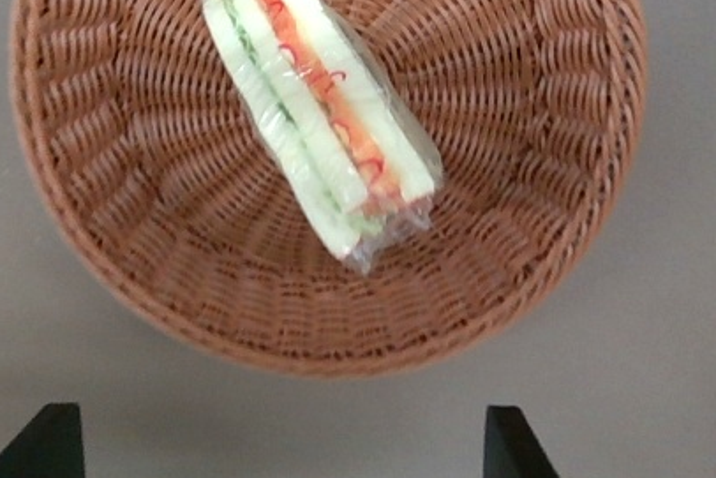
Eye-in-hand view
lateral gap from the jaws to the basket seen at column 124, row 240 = 10.0 cm to the left
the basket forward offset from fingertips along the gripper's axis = 19.9 cm
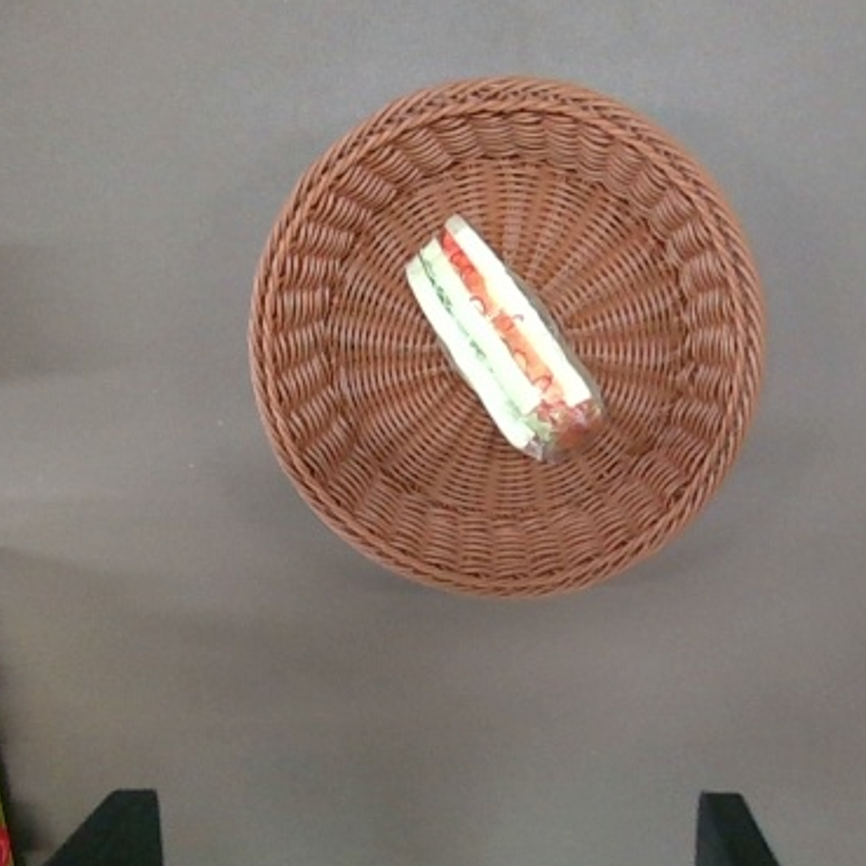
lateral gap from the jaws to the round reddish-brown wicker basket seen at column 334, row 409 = 9.1 cm to the left
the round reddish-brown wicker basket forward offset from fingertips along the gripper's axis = 42.0 cm
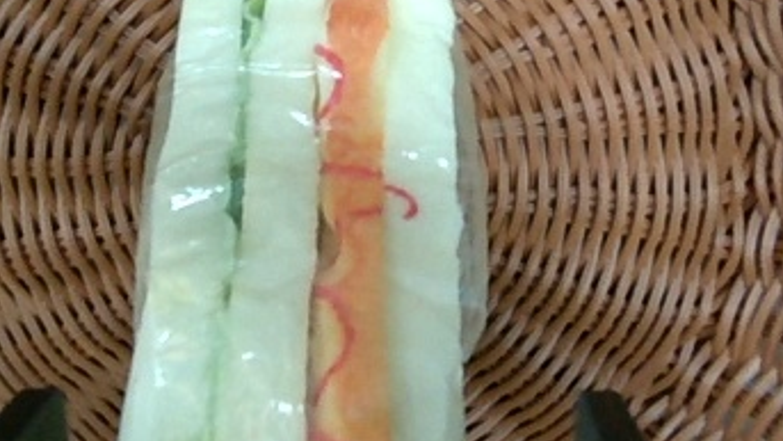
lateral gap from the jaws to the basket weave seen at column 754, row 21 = 9.8 cm to the right
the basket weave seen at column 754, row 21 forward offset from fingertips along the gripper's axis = 5.8 cm
